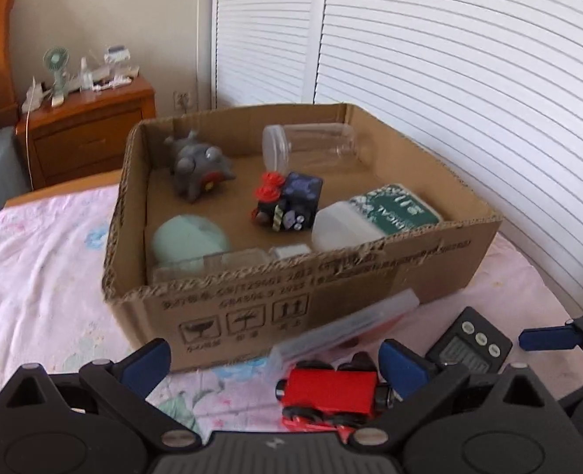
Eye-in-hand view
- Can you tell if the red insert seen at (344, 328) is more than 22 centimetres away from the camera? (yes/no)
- No.
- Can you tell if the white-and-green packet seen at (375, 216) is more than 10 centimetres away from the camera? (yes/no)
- Yes.
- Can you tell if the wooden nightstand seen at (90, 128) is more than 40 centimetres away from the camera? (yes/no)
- Yes.
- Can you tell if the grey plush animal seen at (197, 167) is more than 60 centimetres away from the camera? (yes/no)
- No.
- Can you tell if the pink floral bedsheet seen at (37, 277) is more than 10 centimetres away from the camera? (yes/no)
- Yes.
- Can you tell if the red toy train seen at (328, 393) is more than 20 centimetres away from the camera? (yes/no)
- No.
